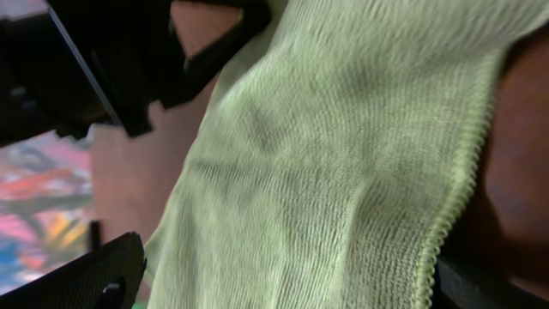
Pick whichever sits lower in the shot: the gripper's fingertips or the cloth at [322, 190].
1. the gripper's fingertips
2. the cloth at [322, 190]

1

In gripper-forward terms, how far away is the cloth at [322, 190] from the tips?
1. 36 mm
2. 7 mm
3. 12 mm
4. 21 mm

1

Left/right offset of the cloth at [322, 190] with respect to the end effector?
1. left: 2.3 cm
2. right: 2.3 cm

2

